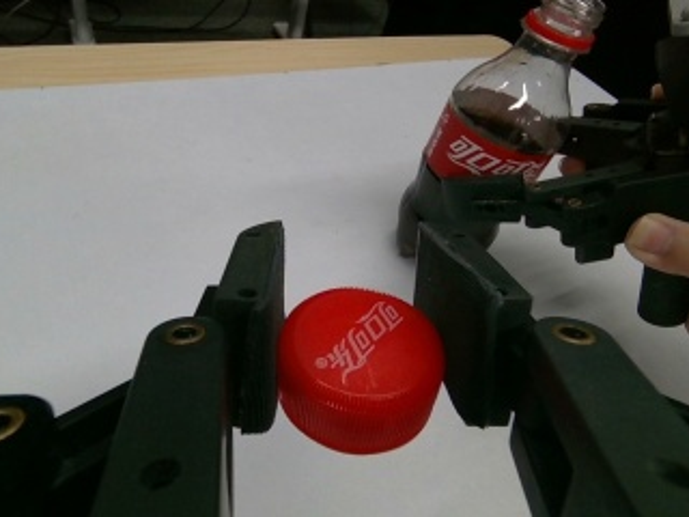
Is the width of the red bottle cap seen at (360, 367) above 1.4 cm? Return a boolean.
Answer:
true
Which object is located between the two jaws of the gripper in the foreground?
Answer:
A red bottle cap
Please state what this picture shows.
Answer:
The picture shows a dark gripper holding a red cap above a white surface, with a partly filled bottle held by a second gripper behind it.
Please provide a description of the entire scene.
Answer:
In the foreground, the two jaws of a dark gripper surround a red cap bearing white lettering. Behind it, an uncapped bottle with a red label and dark liquid is tilted over a white surface with a wooden edge, beside another dark gripper. Part of a person's hand is visible at the right, and the background is dark.
